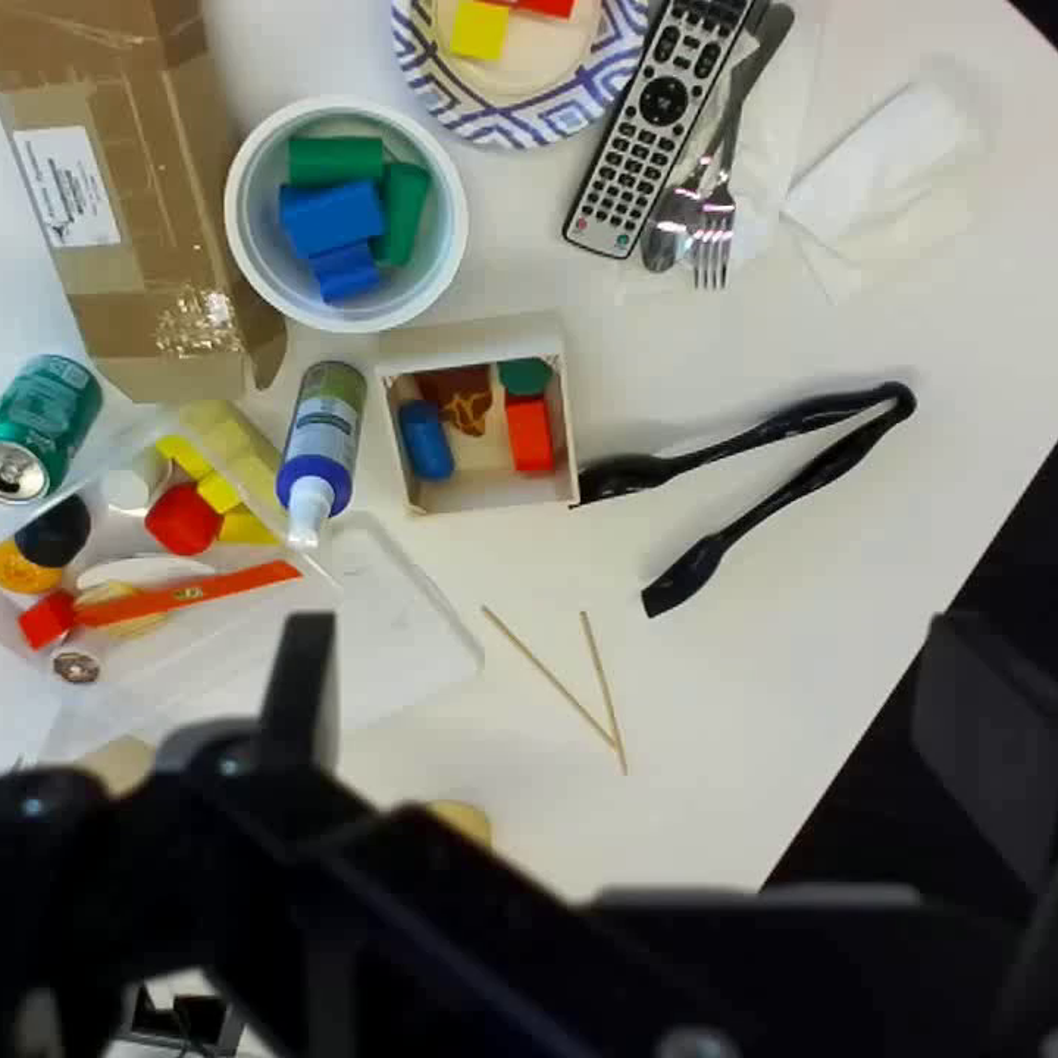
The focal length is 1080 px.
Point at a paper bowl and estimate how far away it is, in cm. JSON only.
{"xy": [503, 121], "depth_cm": 68.3}
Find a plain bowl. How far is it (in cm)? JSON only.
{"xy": [281, 279], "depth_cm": 70.3}
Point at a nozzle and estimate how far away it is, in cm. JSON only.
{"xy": [310, 513], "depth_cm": 67.8}
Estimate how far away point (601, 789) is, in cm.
108.2
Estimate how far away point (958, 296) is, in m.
0.759
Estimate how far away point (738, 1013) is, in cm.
7.4
